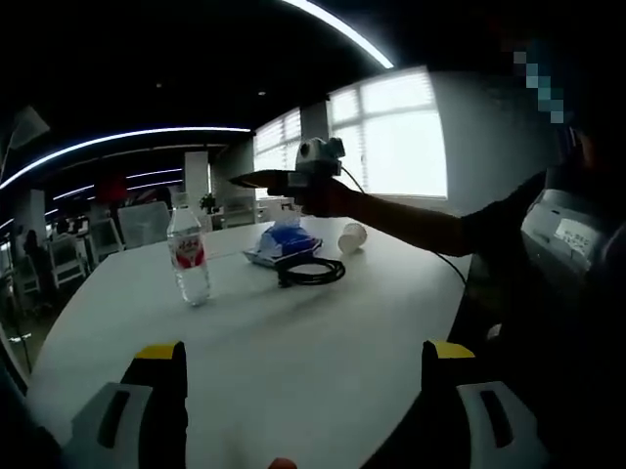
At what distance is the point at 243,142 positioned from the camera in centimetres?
512.4

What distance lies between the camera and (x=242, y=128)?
4.235m

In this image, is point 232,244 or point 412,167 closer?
point 232,244

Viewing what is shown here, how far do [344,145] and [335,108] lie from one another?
2.341 feet

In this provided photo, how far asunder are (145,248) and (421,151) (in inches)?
104.83

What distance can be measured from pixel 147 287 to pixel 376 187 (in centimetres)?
276.8

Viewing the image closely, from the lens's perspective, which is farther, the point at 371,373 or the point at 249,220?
the point at 249,220

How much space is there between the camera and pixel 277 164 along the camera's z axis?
13.944ft

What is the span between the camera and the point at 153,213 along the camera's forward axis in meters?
1.186

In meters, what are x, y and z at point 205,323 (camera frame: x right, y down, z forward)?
(-0.142, 0.105, 0.240)

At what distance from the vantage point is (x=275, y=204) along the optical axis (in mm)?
4284

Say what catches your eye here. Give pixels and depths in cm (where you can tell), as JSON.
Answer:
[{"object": "tipped white cup", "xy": [352, 236], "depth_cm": 53.6}, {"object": "blue tissue pack", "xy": [282, 244], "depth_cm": 47.6}, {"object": "coiled black cable", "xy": [313, 273]}, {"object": "white tabletop", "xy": [323, 342], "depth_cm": 21.0}]

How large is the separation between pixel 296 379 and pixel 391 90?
308.6cm

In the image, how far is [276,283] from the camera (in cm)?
37.5

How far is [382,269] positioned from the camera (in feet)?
1.367

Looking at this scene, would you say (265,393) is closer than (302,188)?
Yes

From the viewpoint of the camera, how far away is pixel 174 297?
30.8 centimetres

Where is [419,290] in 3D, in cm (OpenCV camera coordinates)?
(18.0, 7.4, 30.6)
